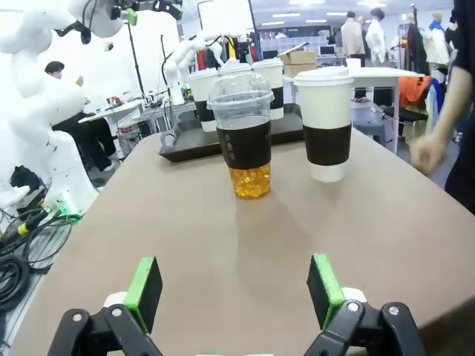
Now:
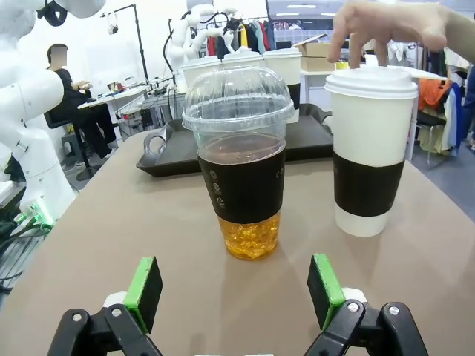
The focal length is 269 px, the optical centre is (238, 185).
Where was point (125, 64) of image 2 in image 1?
[121, 80]
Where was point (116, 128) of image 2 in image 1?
[115, 141]
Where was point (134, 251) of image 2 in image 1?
[168, 204]
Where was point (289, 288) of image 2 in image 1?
[280, 211]
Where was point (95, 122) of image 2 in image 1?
[94, 137]
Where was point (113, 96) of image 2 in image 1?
[112, 109]
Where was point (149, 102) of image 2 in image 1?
[147, 114]
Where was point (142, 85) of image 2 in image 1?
[138, 99]
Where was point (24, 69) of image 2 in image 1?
[49, 81]
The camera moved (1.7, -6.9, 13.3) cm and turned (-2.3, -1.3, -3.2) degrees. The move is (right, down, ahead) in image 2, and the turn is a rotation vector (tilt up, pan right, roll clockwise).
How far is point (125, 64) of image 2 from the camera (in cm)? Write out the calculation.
Same point in image 1: (121, 80)
Lens distortion: too large to triangulate
Depth ≈ 212.5 cm
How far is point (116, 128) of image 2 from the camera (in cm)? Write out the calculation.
Same point in image 1: (115, 141)
Lens distortion: too large to triangulate
Depth ≈ 218.1 cm
